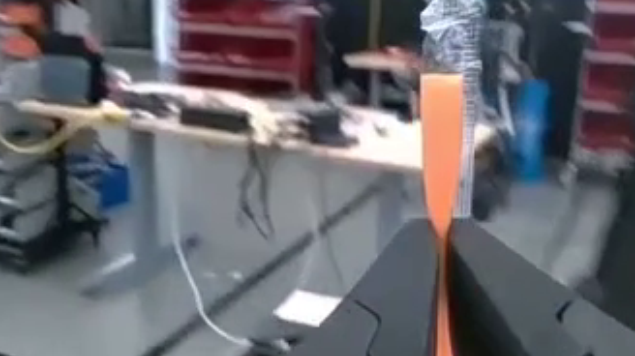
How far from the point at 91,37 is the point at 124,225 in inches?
45.54

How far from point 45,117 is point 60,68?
8.93 inches

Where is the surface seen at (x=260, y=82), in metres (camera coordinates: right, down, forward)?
(-0.455, -0.791, 5.200)

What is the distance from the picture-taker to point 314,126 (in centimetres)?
218.0

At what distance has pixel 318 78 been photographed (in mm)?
5100

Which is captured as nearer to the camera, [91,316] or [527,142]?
[91,316]

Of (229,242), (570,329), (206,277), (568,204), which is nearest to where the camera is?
(570,329)

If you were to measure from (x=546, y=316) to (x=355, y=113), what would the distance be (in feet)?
8.145

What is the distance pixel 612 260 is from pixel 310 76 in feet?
15.376

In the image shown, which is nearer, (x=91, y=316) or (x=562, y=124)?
(x=91, y=316)

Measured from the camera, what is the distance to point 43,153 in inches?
116.85

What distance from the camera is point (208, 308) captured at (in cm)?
270.7

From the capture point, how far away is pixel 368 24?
15.875ft

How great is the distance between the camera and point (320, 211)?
3.702 meters

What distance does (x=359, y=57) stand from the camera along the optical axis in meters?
4.882

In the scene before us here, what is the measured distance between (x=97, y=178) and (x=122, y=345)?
127.5 cm

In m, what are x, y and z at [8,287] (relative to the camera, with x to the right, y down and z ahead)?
(-1.309, 0.463, 2.858)

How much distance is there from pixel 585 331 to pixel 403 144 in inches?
81.89

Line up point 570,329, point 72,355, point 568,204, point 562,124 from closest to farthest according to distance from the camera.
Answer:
point 570,329
point 72,355
point 568,204
point 562,124

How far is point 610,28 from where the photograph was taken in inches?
156.41

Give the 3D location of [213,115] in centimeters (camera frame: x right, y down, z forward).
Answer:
(-37.1, -23.2, 233.5)

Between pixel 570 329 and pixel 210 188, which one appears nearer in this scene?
pixel 570 329

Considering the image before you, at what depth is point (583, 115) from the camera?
419.2 cm
